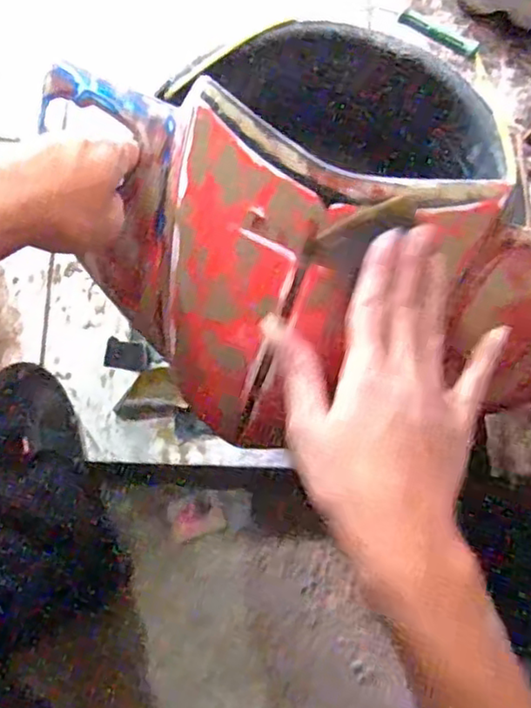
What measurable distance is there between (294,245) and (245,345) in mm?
72

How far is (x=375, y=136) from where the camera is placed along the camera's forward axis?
57.0 centimetres

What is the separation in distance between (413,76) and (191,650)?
647 millimetres

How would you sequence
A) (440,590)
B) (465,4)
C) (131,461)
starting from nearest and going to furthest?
(440,590) < (131,461) < (465,4)

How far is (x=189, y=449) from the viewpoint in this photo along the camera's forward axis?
0.735 meters

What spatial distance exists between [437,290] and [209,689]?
570mm

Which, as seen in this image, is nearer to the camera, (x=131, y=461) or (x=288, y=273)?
(x=288, y=273)

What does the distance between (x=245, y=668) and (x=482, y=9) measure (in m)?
0.881

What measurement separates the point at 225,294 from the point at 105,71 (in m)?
0.591

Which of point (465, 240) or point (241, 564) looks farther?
point (241, 564)

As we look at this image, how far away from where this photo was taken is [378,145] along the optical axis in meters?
0.572

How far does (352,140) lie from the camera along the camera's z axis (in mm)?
573

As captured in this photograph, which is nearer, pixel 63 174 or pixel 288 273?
pixel 63 174

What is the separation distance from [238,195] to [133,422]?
0.423 metres

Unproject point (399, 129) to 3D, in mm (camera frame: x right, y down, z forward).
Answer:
(118, -200, 567)

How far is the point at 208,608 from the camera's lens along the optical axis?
0.751 m

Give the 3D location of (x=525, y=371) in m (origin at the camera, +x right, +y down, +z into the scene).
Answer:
(0.167, 0.011, 0.429)

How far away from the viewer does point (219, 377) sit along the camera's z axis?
41.9 centimetres

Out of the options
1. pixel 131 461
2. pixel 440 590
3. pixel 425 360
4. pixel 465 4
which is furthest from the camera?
pixel 465 4

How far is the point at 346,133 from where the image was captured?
0.572 m

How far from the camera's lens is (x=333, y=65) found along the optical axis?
558mm

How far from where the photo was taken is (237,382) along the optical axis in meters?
0.416

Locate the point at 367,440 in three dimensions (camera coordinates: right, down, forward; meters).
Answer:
(0.050, 0.042, 0.323)
